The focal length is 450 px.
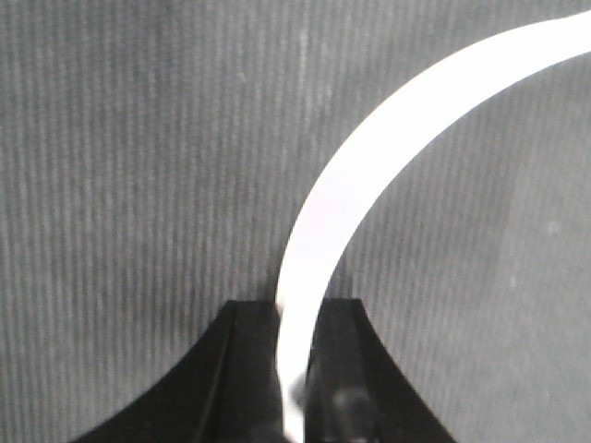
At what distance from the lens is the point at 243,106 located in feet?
0.33

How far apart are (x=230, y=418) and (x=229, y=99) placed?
2.50 inches

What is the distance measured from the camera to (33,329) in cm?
11.3

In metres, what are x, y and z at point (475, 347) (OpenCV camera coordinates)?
(0.049, 0.039, 0.121)

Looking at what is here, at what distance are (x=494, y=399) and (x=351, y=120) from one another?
3.37 inches

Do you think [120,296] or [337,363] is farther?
[120,296]

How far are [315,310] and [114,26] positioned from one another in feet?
0.24

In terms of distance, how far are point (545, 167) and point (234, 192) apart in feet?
0.24

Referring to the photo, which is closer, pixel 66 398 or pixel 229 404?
pixel 229 404

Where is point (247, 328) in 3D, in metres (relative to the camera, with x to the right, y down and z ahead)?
(-0.009, 0.027, 0.096)

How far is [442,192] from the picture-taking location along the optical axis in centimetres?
10.9

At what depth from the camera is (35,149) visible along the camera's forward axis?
0.10 m

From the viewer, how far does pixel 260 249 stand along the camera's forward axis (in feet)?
0.36

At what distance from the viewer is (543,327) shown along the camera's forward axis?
0.388ft

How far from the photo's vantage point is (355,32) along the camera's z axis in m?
0.10

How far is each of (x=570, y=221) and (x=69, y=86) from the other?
11.8 centimetres

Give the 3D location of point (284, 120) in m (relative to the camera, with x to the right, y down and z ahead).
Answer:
(-0.001, -0.018, 0.102)

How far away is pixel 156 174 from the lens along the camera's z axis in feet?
0.34

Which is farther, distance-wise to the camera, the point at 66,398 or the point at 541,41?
the point at 66,398

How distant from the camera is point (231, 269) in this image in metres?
0.11

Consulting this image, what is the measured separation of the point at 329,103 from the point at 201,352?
58 mm
